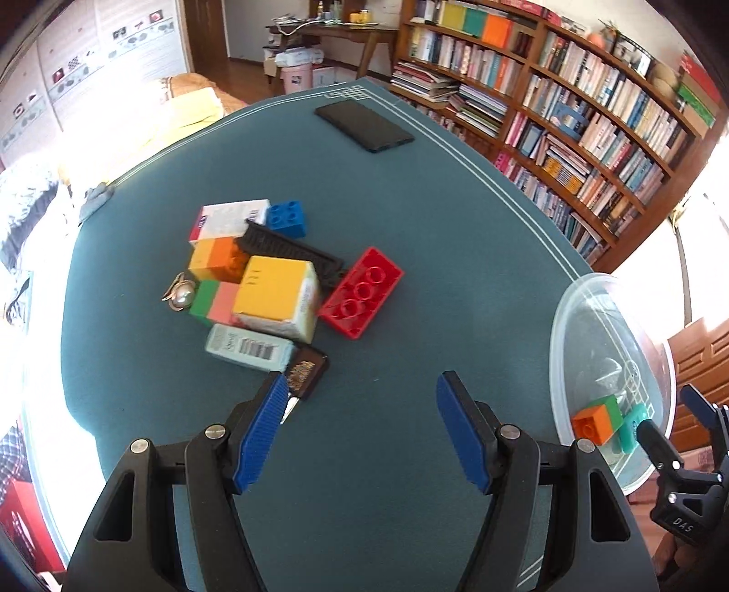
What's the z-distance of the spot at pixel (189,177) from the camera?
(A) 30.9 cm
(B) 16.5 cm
A
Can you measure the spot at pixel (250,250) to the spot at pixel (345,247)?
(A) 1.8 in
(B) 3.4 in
B
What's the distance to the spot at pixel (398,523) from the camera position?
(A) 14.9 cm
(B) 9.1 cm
A
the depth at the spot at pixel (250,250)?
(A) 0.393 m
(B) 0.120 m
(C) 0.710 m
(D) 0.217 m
D
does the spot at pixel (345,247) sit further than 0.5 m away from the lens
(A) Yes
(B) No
B
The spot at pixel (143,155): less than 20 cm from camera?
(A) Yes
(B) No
B
